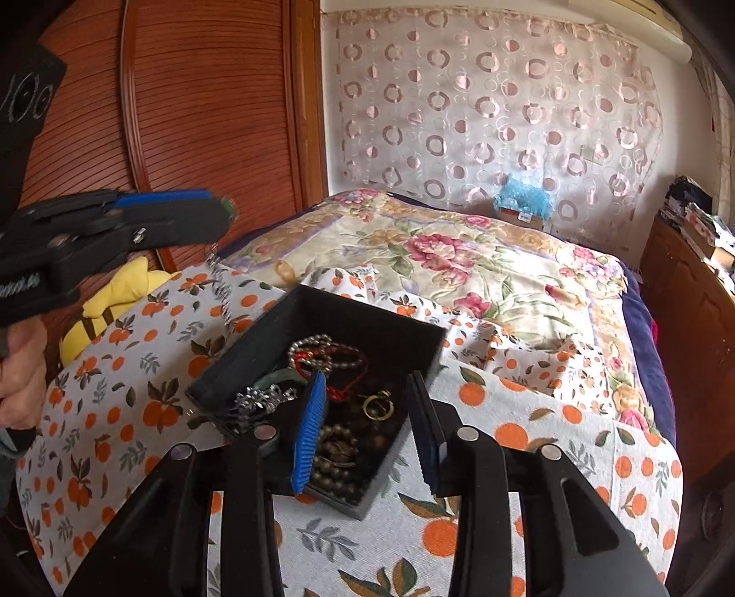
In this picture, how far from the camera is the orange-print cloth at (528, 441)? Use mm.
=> Close to 168mm.
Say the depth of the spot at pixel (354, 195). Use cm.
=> Maybe 128.2cm.
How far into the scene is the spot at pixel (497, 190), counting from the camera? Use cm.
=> 161.7cm.
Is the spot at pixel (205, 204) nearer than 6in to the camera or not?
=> yes
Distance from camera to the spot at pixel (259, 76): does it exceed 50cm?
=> yes
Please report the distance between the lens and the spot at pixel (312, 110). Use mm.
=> Approximately 1688mm.
